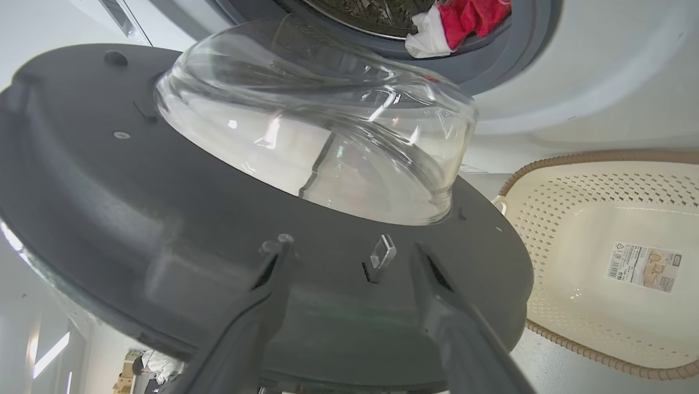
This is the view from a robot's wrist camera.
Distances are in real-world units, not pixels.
What's the distance between point (x=546, y=241) and point (x=593, y=170)?
Answer:
0.12 metres
For the log: distance between point (x=348, y=22) and point (x=559, y=139)?
Answer:
0.30 metres
Looking at this photo, what's the depth of point (x=597, y=265)?
Answer:
0.45 metres
Does point (x=559, y=139) sit beyond the 0.5 metres mark from the camera?
Answer:
no
Is the gap between the camera and point (x=642, y=261) smaller than 0.7 metres?
Answer:
yes
Please tell me the depth of point (x=593, y=170) as seen from the camera.
Answer:
0.38 metres
